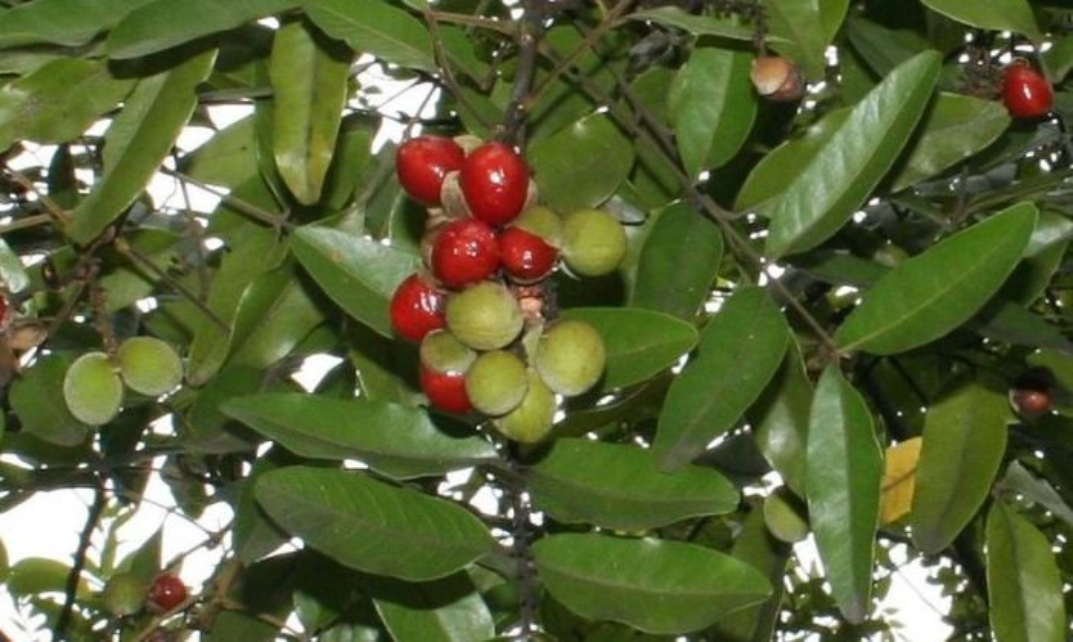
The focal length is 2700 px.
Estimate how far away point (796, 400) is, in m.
0.724
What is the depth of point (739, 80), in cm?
72.6
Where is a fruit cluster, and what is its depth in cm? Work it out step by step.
Position in the image: (495, 287)
Edges: (465, 137), (529, 440)
Apparent size = sqrt((529 - 465)^2 + (440 - 137)^2) = 310 px
Real size: about 7.0 cm
Distance = focal length * real size / apparent size = 2700 * 7.0 / 310 = 61.0 cm
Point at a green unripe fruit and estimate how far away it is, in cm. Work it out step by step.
Position in the image: (485, 316)
Edges: (446, 310), (523, 322)
Apparent size = sqrt((523 - 446)^2 + (322 - 310)^2) = 78 px
Real size: about 1.7 cm
Distance = focal length * real size / apparent size = 2700 * 1.7 / 78 = 58.8 cm
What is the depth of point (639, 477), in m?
0.663
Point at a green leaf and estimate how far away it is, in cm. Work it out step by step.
Position in the image: (357, 434)
Edges: (223, 406), (492, 458)
Apparent size = sqrt((492 - 223)^2 + (458 - 406)^2) = 274 px
Real size: about 6.6 cm
Distance = focal length * real size / apparent size = 2700 * 6.6 / 274 = 65.0 cm
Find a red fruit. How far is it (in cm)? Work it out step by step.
Position in the image: (494, 183)
Edges: (489, 143), (500, 224)
Apparent size = sqrt((500 - 489)^2 + (224 - 143)^2) = 82 px
Real size: about 1.8 cm
Distance = focal length * real size / apparent size = 2700 * 1.8 / 82 = 59.3 cm
